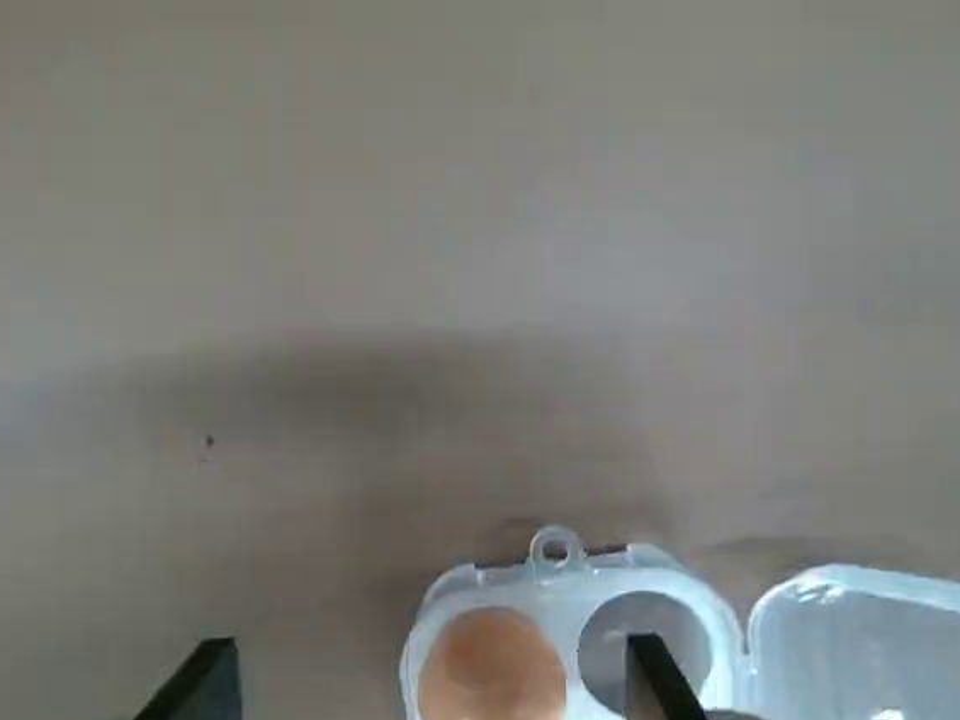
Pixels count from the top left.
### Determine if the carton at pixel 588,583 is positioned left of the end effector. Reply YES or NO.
NO

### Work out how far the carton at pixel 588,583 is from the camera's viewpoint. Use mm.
roughly 201 mm

